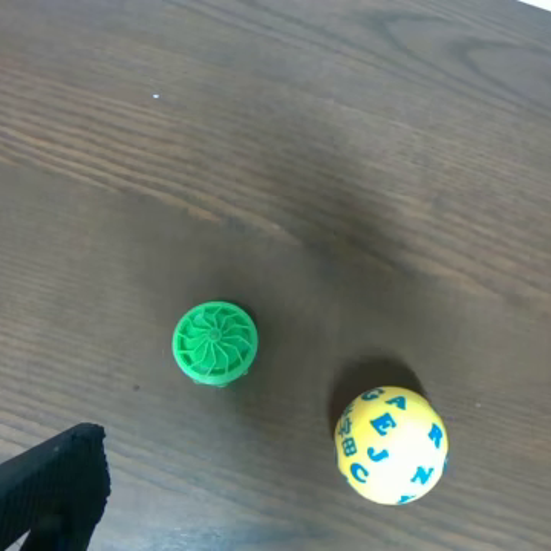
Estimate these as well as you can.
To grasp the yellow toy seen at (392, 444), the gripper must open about 61 millimeters.
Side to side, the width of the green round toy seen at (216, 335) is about 53 millimeters.
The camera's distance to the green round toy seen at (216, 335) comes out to 308 millimeters.
